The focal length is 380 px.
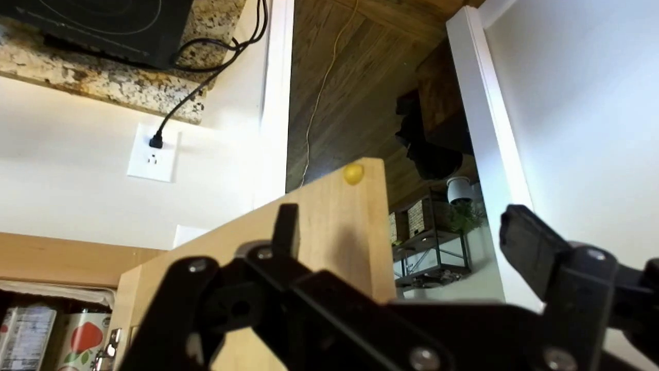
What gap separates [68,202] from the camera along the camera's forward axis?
67.9 cm

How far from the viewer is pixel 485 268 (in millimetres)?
3335

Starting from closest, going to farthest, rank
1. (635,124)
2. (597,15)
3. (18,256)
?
(18,256) < (635,124) < (597,15)

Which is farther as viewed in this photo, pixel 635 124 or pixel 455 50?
pixel 455 50

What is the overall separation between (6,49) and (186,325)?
0.90m

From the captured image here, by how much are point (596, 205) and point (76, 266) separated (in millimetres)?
1394

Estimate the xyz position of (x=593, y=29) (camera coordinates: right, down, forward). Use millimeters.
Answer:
(913, -547, 1317)

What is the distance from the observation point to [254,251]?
0.376 ft

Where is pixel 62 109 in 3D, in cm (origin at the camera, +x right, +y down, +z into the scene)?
(-52.3, -14.9, 73.2)

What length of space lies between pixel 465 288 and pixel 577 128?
246.6 centimetres

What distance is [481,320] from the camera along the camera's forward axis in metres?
0.09

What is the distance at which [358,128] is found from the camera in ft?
9.00

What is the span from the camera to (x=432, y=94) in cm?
201.5

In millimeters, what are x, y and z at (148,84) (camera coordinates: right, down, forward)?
(-397, -222, 819)

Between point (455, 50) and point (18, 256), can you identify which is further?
point (455, 50)

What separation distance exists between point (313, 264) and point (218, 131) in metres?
0.75

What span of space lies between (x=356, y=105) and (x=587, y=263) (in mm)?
2461

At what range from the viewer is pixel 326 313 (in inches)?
3.28

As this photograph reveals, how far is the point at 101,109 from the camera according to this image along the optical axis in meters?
0.77

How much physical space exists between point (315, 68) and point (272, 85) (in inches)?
49.06

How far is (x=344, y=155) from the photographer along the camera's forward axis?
3081mm

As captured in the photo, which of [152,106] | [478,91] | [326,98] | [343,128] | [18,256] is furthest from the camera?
[343,128]

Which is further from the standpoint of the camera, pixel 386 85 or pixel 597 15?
pixel 386 85
